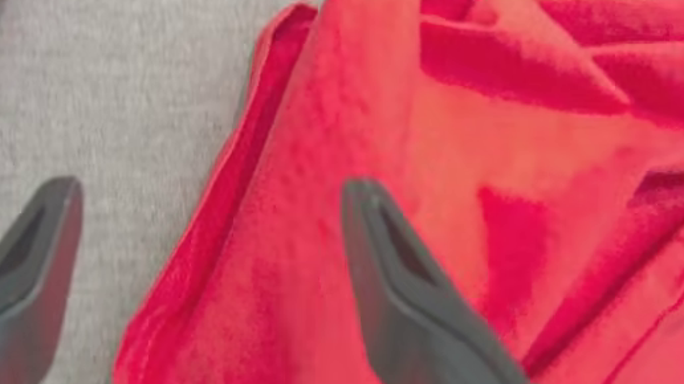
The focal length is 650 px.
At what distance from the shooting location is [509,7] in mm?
210

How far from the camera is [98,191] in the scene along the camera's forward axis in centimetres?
18.5

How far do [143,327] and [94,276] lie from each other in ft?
0.070

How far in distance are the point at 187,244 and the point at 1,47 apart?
88 mm

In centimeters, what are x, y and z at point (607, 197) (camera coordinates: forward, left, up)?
(20.8, -7.5, -0.1)

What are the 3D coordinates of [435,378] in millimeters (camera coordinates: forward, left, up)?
(78, -10, -21)

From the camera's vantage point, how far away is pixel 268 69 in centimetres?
21.5

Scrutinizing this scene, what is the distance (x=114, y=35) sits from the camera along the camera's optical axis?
8.17 inches

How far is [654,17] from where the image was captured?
233mm

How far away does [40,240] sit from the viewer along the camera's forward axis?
84 millimetres

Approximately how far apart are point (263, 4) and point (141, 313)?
12.9 cm

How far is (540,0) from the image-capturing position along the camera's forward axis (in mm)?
220

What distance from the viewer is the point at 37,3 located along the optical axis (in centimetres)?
19.9

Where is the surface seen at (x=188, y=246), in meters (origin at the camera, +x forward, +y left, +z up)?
(0.184, 0.044, -0.016)

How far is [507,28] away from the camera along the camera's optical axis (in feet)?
0.676

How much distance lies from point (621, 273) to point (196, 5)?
164 mm
